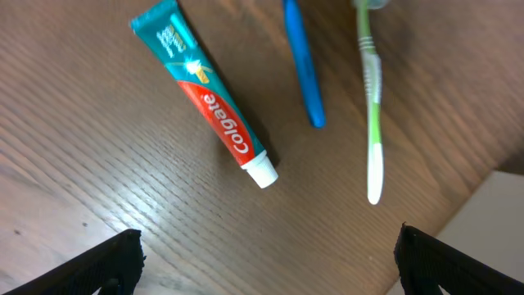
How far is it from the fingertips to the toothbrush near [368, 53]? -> 169 mm
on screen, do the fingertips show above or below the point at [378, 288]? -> above
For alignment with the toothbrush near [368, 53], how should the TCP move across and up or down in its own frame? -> 80 mm right, 48 mm up
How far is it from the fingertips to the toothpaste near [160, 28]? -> 157 mm
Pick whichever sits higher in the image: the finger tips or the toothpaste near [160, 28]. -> the toothpaste near [160, 28]
